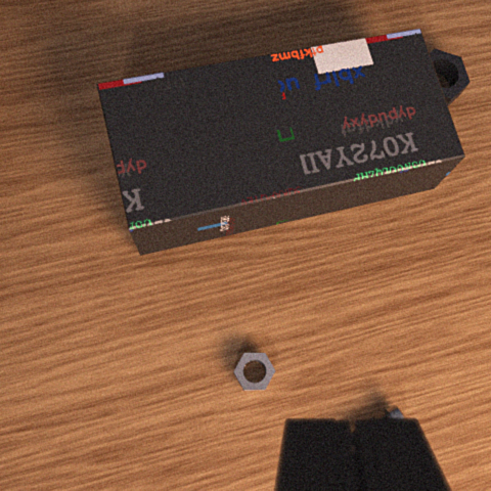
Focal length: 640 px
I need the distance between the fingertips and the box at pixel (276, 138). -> 193 millimetres.
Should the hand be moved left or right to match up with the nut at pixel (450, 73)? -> Right.
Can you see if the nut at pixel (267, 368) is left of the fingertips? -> Yep.
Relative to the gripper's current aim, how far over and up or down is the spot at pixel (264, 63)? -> Left by 20 millimetres; up by 51 millimetres.
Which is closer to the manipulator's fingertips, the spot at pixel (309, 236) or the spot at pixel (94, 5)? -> The spot at pixel (309, 236).
